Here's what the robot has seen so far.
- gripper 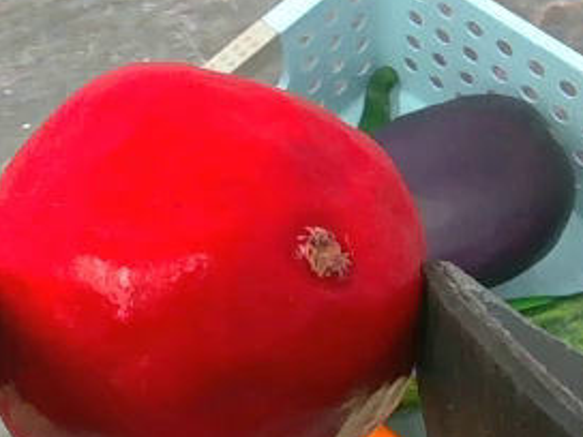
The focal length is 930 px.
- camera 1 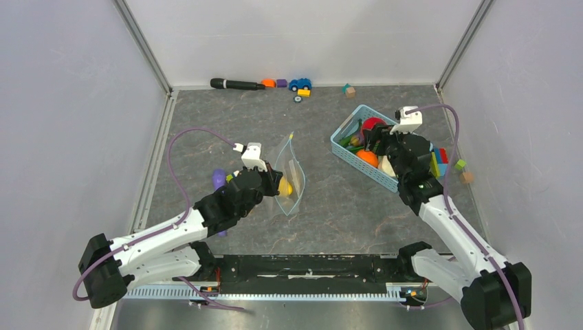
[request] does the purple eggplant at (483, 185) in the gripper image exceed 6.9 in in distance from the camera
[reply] yes
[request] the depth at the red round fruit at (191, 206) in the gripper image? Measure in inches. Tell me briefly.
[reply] Approximately 4.7 in.
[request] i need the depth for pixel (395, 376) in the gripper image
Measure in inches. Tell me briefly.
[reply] It's about 5.4 in away.
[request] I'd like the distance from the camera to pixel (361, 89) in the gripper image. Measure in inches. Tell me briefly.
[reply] 17.2 in.
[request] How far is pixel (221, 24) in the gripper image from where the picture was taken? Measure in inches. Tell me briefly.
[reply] 18.9 in or so.
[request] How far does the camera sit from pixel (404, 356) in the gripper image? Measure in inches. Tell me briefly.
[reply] That's 5.4 in.
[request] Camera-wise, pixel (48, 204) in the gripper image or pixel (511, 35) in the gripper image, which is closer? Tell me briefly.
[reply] Pixel (48, 204) in the gripper image, it seems.
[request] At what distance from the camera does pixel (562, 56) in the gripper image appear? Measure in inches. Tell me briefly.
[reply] It's about 13.7 in away.
